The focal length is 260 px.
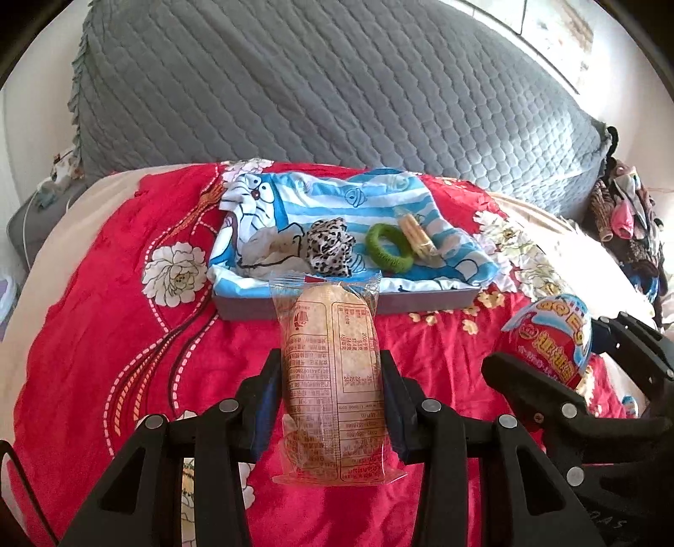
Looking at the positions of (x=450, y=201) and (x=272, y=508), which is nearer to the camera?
(x=272, y=508)

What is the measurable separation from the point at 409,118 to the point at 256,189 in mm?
452

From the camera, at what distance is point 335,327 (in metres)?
0.106

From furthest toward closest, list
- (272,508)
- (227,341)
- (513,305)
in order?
1. (513,305)
2. (227,341)
3. (272,508)

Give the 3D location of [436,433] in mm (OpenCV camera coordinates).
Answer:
(30, 43, 63)

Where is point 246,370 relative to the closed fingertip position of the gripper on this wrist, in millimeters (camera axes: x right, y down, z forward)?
(-78, 40, 89)

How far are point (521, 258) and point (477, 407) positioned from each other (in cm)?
31.8

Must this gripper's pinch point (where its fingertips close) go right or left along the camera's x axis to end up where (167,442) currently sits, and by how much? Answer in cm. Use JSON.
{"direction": "left", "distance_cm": 5.1}

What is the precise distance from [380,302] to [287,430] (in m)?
0.193

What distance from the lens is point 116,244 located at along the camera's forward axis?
0.257m

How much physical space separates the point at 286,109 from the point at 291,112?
0.043 feet

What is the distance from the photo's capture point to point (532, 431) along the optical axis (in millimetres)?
73

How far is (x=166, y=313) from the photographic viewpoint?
0.235 metres

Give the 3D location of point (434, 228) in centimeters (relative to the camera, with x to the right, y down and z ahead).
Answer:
(14.5, -8.6, 34.6)

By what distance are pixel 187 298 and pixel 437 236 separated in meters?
0.331

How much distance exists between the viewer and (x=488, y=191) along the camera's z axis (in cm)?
70.0

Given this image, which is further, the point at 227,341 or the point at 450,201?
the point at 450,201

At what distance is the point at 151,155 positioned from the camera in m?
0.453

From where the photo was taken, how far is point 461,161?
24.65 inches

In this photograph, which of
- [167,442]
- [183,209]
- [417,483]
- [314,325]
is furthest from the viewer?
[183,209]

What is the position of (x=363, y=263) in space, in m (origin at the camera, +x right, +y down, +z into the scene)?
(0.038, -0.032, 0.326)

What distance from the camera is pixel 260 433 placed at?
0.072 m

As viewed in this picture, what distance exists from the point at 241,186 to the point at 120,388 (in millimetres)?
297

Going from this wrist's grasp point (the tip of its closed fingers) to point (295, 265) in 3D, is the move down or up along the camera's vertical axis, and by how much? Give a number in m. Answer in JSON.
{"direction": "up", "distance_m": 0.056}

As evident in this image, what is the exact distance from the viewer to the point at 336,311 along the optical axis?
110 mm

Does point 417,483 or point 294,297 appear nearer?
point 294,297

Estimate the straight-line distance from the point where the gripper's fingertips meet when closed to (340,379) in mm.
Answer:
36
